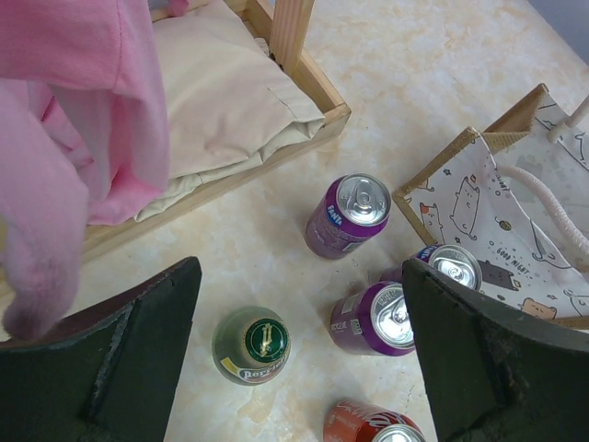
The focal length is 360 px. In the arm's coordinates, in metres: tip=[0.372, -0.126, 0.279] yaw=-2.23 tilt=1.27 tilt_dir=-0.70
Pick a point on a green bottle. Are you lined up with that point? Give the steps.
Green bottle: at (250, 340)
Where the gripper would land, going straight down: (269, 332)
Error right in the picture ≈ -0.019 m
Error up in the picture ≈ -0.023 m
Picture right, in the arm's axes = (cos(yaw), sin(yaw)) = (cos(-2.23), sin(-2.23)) = (-0.612, -0.790)
Picture up, in the arm's axes = (-sin(yaw), cos(yaw)) = (0.790, -0.612)
Move = error right * picture right + error up * picture up = -0.019 * (-0.612, -0.790) + (-0.023) * (0.790, -0.612) = (-0.007, 0.029) m
New position = tip + move = (0.372, -0.126) + (-0.007, 0.029) = (0.365, -0.097) m
Distance to move = sqrt((-0.007)^2 + 0.029^2) = 0.030 m
Lined up (within 0.02 m)? 0.030 >= 0.02, so no
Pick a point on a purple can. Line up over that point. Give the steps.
Purple can: at (455, 261)
Where the gripper would land, going straight down: (269, 332)
Error right in the picture ≈ 0.163 m
Error up in the picture ≈ 0.054 m
Picture right, in the arm's axes = (cos(yaw), sin(yaw)) = (cos(-2.23), sin(-2.23)) = (-0.612, -0.790)
Picture up, in the arm's axes = (-sin(yaw), cos(yaw)) = (0.790, -0.612)
Move = error right * picture right + error up * picture up = 0.163 * (-0.612, -0.790) + 0.054 * (0.790, -0.612) = (-0.057, -0.162) m
New position = tip + move = (0.372, -0.126) + (-0.057, -0.162) = (0.315, -0.288) m
Distance to move = sqrt((-0.057)^2 + (-0.162)^2) = 0.172 m
Already lined up (within 0.02 m)? 0.172 >= 0.02, so no
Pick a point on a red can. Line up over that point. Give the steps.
Red can: at (354, 421)
Where the gripper would land, going straight down: (269, 332)
Error right in the picture ≈ 0.071 m
Error up in the picture ≈ -0.079 m
Picture right, in the arm's axes = (cos(yaw), sin(yaw)) = (cos(-2.23), sin(-2.23)) = (-0.612, -0.790)
Picture up, in the arm's axes = (-sin(yaw), cos(yaw)) = (0.790, -0.612)
Move = error right * picture right + error up * picture up = 0.071 * (-0.612, -0.790) + (-0.079) * (0.790, -0.612) = (-0.106, -0.008) m
New position = tip + move = (0.372, -0.126) + (-0.106, -0.008) = (0.266, -0.134) m
Distance to move = sqrt((-0.106)^2 + (-0.008)^2) = 0.106 m
Already lined up (within 0.02 m)? 0.106 >= 0.02, so no
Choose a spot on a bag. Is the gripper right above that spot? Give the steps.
Bag: at (456, 202)
Where the gripper would land, going straight down: (269, 332)
Error right in the picture ≈ 0.188 m
Error up in the picture ≈ 0.126 m
Picture right, in the arm's axes = (cos(yaw), sin(yaw)) = (cos(-2.23), sin(-2.23)) = (-0.612, -0.790)
Picture up, in the arm's axes = (-sin(yaw), cos(yaw)) = (0.790, -0.612)
Move = error right * picture right + error up * picture up = 0.188 * (-0.612, -0.790) + 0.126 * (0.790, -0.612) = (-0.016, -0.226) m
New position = tip + move = (0.372, -0.126) + (-0.016, -0.226) = (0.356, -0.352) m
Distance to move = sqrt((-0.016)^2 + (-0.226)^2) = 0.227 m
Lined up (within 0.02 m)? 0.227 >= 0.02, so no
